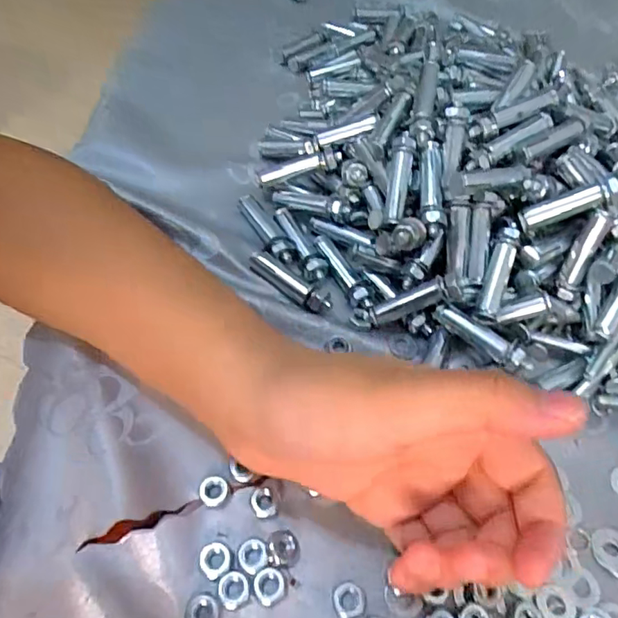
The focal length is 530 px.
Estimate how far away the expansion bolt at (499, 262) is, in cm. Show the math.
Edge pixels: (514, 222), (484, 315)
Real size ≈ 5.2 cm
Size in the image = sqrt((514 - 484)^2 + (315 - 222)^2) = 98 px
Distance = focal length * real size / size in the image = 530 * 5.2 / 98 = 28.1 cm
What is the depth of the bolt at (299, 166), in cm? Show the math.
Edge pixels: (257, 180), (342, 155)
Real size ≈ 5.6 cm
Size in the image = sqrt((342 - 257)^2 + (180 - 155)^2) = 89 px
Distance = focal length * real size / size in the image = 530 * 5.6 / 89 = 33.3 cm
